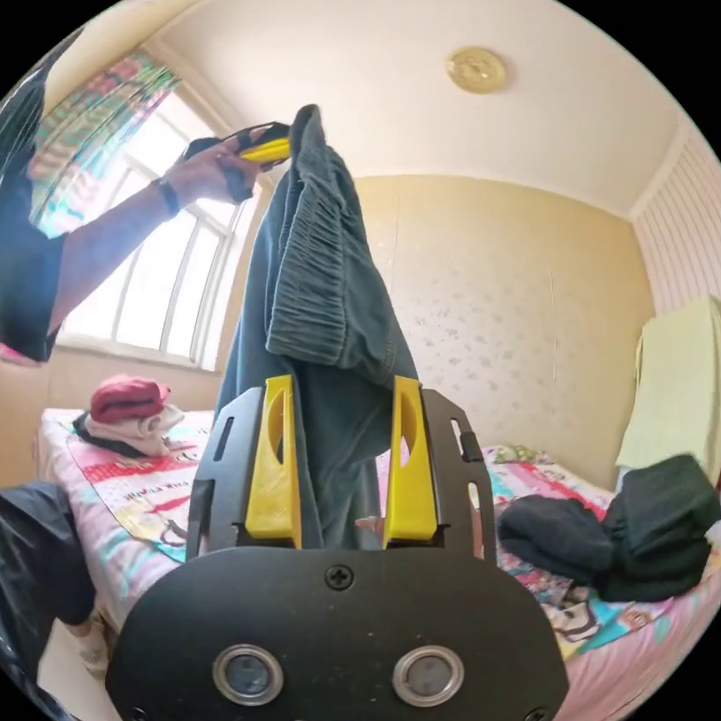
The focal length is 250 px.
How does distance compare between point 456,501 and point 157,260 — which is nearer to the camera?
point 456,501

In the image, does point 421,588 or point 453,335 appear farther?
point 453,335

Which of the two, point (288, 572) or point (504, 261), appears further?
point (504, 261)

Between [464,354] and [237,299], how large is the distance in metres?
2.201

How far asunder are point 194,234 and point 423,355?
7.798 feet

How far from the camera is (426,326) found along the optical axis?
1.961 meters

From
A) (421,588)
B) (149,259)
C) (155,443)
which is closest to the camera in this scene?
(421,588)

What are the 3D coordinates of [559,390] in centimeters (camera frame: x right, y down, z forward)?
(158.5, 19.5, 161.4)

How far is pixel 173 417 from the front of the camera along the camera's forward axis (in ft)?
2.523

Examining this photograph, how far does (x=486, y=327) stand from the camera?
1849 mm

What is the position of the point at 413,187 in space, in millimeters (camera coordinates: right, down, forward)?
(563, -1745, 2180)

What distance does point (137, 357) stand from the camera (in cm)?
127.5

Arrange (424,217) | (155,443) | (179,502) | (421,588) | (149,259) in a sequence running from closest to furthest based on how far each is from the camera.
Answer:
(421,588), (179,502), (155,443), (149,259), (424,217)

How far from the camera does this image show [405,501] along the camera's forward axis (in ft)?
0.206

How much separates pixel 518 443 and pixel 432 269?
1.543 meters

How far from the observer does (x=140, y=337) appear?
1486mm

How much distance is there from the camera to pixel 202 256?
2.083 m

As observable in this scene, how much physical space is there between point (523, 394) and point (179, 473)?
6.901ft

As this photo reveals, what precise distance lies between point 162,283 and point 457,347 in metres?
2.492

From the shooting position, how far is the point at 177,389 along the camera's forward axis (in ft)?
5.388

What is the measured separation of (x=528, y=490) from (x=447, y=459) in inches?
45.20

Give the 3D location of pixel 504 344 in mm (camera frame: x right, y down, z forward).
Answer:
(1136, -148, 1792)

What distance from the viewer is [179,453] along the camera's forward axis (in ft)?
2.102
